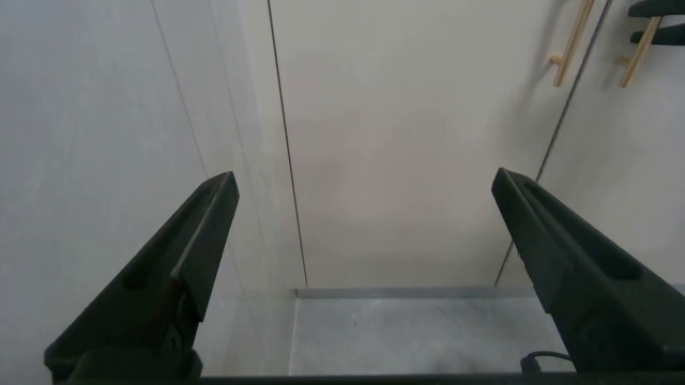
Q1. What depth would a depth sensor at the camera report for the floor at (407, 332)? I need it in mm.
A1. That's 741 mm.

Q2. does the cabinet door at (407, 160) exceed 800 mm in distance from the camera
A2. no

Q3. what depth is pixel (439, 127) at
I need it in mm.
A3. Approximately 484 mm.

